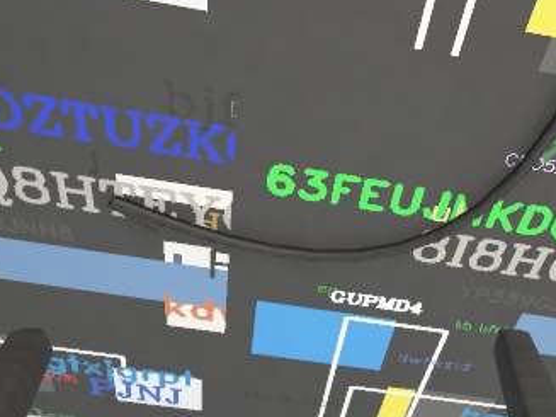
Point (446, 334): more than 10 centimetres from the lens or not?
Yes.

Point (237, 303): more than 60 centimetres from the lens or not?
No.

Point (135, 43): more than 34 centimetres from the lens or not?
No.

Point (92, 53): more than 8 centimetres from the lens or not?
Yes.

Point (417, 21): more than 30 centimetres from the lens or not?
No.

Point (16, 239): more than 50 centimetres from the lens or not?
No.

